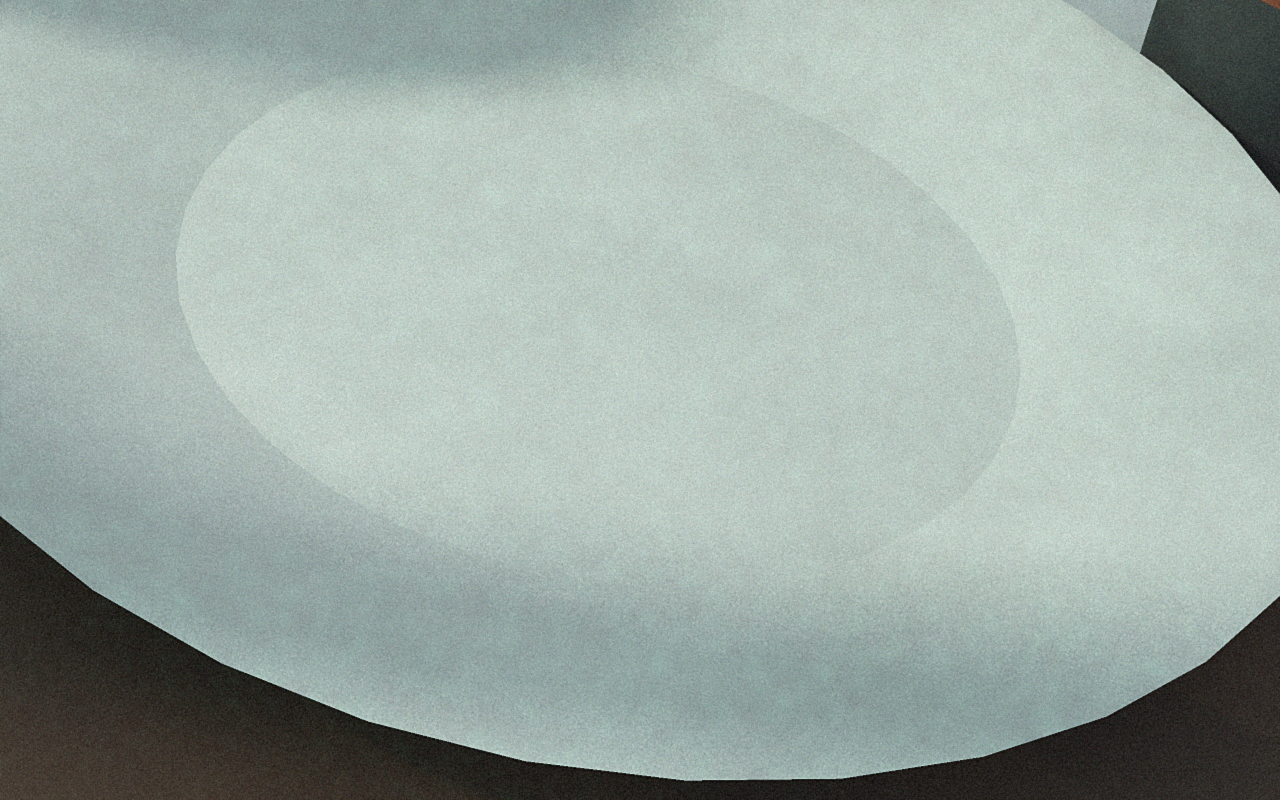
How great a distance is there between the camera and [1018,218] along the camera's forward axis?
542 millimetres

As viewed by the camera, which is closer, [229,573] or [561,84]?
[229,573]

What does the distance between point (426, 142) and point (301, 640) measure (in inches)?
5.59

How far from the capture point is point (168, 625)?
0.412m

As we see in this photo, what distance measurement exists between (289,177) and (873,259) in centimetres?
10.4

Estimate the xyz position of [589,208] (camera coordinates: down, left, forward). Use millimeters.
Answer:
(-34, 9, 528)

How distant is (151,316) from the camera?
0.482m

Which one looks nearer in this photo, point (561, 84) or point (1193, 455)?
point (1193, 455)

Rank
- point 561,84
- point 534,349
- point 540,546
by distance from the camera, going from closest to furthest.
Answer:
point 540,546 → point 534,349 → point 561,84

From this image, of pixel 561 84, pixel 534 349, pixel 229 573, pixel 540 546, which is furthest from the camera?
pixel 561 84

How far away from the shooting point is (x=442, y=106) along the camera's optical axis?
54.4cm

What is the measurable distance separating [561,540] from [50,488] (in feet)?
0.259

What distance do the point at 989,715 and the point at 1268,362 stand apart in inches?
4.32

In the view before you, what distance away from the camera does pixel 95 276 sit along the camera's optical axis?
48.4 cm

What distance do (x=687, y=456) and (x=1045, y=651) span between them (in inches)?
2.77

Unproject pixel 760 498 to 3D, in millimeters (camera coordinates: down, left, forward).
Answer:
(16, -19, 476)

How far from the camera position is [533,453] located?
1.558 feet

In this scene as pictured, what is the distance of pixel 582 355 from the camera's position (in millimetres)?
496

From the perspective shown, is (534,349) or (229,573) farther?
(534,349)

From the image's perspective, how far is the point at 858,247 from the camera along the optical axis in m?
0.532

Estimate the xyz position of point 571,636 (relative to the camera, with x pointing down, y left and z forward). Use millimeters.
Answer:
(34, 10, 436)

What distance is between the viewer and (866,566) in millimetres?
466

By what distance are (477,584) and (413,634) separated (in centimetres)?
2.1
